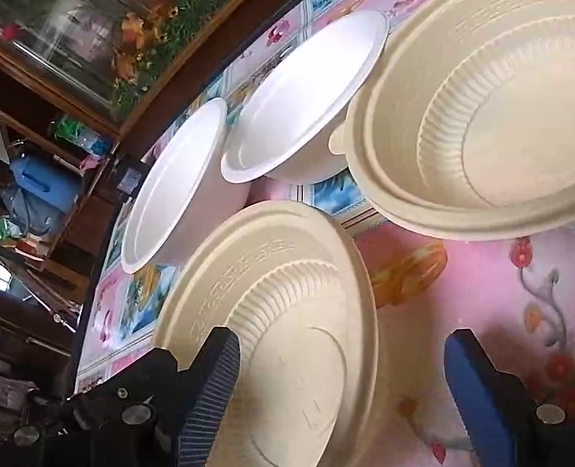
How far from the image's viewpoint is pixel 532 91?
15.0cm

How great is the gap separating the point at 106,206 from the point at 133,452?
1.634 m

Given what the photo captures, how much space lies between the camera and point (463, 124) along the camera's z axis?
17.2 centimetres

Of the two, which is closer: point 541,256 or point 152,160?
point 541,256

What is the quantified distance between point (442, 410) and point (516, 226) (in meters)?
0.076

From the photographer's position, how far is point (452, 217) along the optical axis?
0.098 meters

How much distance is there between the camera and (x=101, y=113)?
1.414 meters

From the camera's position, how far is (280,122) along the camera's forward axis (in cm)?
26.3

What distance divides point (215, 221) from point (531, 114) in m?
0.199

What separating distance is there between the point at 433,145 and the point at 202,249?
12.4 cm

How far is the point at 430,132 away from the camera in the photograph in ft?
0.564

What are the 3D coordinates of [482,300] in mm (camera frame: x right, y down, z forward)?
(70, 25, 132)

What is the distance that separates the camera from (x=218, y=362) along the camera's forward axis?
0.346ft

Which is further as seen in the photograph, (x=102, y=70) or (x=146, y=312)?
(x=102, y=70)

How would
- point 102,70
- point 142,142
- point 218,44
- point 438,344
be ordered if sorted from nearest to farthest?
point 438,344 < point 218,44 < point 102,70 < point 142,142

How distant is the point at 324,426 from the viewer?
0.520ft

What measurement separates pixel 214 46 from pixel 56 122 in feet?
2.356

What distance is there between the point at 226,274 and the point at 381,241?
8.1 cm

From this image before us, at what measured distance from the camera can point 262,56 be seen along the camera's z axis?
0.456 meters

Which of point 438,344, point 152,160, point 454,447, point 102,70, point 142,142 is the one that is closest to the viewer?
point 454,447

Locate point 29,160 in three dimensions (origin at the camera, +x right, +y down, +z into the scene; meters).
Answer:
(-1.155, -0.314, 1.504)

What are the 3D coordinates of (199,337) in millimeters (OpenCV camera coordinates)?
(-48, 55, 208)

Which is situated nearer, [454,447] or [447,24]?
[454,447]
